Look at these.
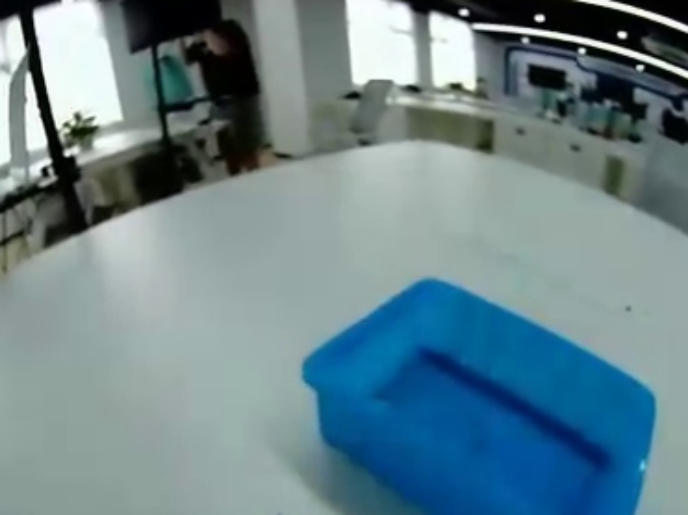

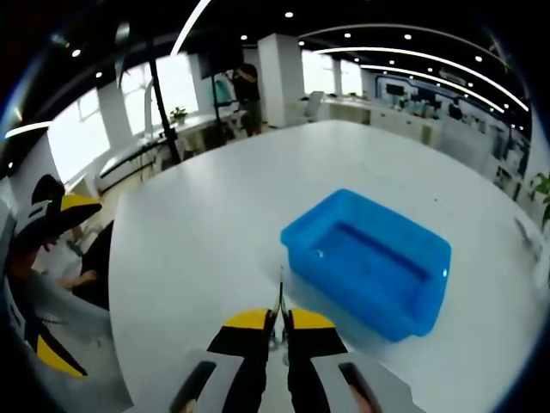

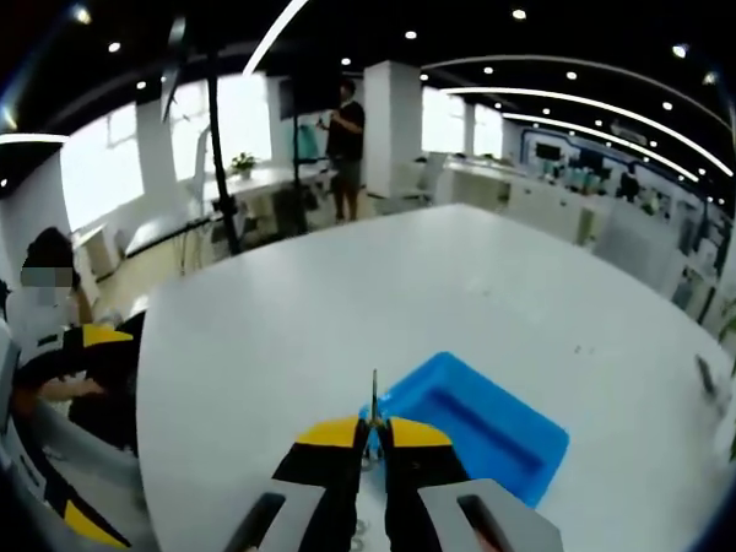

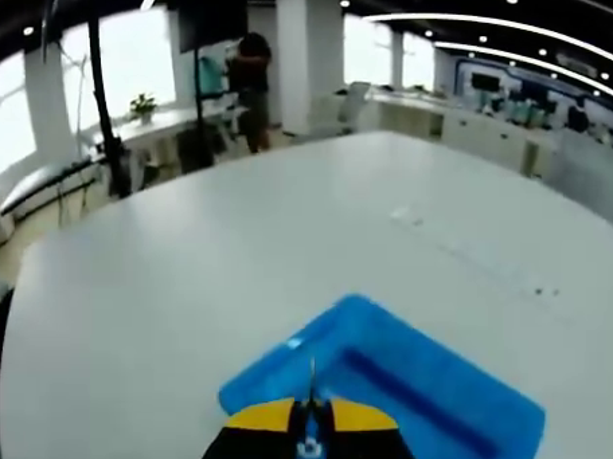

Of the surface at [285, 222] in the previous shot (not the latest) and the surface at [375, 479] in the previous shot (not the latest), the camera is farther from the surface at [285, 222] in the previous shot (not the latest).
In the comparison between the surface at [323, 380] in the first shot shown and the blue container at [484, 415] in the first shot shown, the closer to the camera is the surface at [323, 380] in the first shot shown.
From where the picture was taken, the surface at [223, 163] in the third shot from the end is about 49 cm away.
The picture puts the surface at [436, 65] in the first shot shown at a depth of 468 cm.
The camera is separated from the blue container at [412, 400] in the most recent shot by 17 cm.
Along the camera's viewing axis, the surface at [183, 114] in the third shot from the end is 210 cm out.
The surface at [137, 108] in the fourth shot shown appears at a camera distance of 217 cm.
